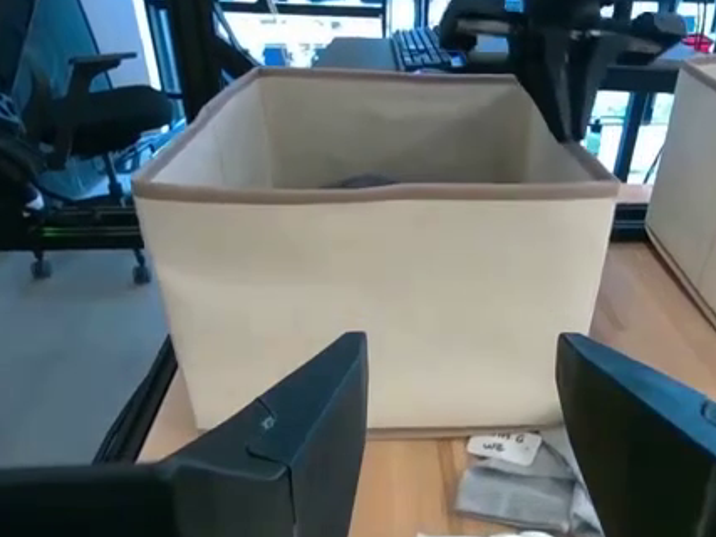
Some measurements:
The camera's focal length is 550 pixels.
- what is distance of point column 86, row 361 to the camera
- Approximately 2059 mm
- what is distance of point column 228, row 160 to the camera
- Approximately 475 mm
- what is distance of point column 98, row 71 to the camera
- Approximately 1944 mm
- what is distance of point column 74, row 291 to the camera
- Approximately 2467 mm
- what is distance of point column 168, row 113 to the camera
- Approximately 2265 mm
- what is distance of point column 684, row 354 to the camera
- Approximately 485 mm
